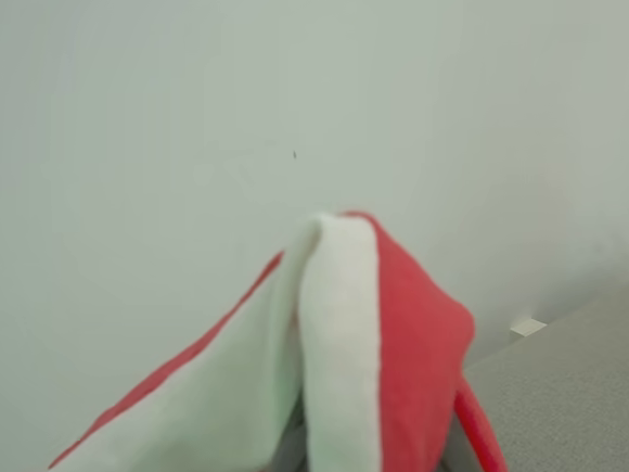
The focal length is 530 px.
Q1. distance camera pixel <194, 188>
A1. Looks like 0.62 metres.

Q2. How far apart are pixel <194, 188> and pixel <463, 49> in real space, point to point?
A2. Looks like 0.48 metres.

Q3. How far would I have to move to get from pixel <315, 54> to pixel <146, 233> in a straight line?
A3. About 0.30 metres apart.

Q4. is pixel <200, 213> further away than 0.3 metres from cam
A4. Yes.

Q5. Tell me the distance between pixel <125, 364> and pixel <625, 168>.
A5. Roughly 1.23 metres.

Q6. depth of pixel <146, 233>
A6. I'd say 0.60 metres.

